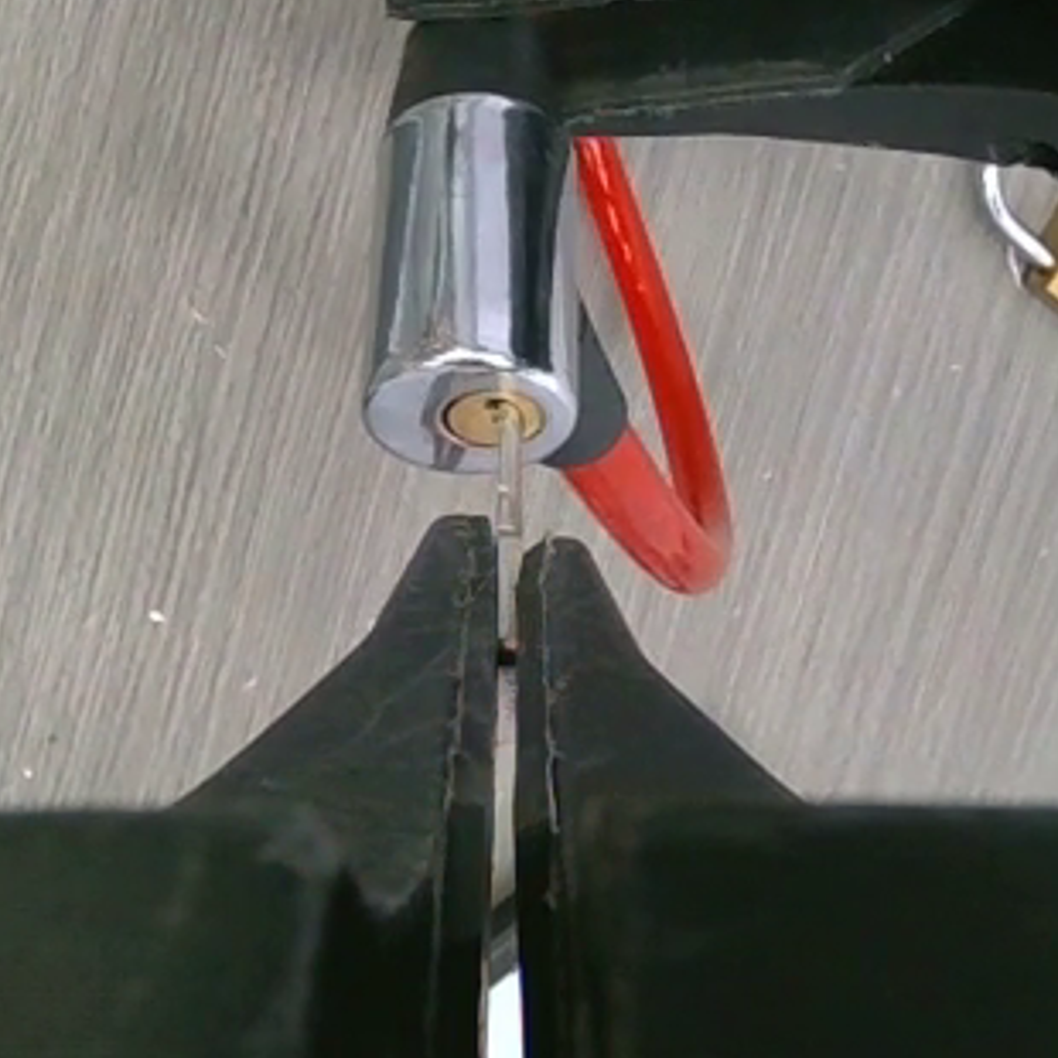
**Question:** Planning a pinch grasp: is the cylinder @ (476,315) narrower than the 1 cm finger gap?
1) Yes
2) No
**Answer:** 2) No

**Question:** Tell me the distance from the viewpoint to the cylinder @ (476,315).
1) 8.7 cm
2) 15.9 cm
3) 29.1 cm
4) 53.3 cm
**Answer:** 2) 15.9 cm

